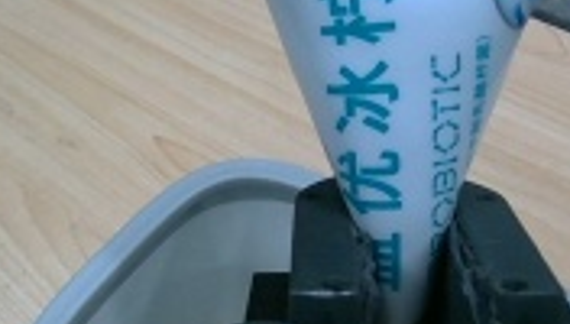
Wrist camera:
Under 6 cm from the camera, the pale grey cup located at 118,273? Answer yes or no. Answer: No
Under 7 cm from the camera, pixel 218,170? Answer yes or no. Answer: No
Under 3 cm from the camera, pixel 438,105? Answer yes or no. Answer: No
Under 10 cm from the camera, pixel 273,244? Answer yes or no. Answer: No
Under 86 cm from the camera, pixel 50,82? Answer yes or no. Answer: Yes
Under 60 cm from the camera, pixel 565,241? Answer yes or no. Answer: Yes
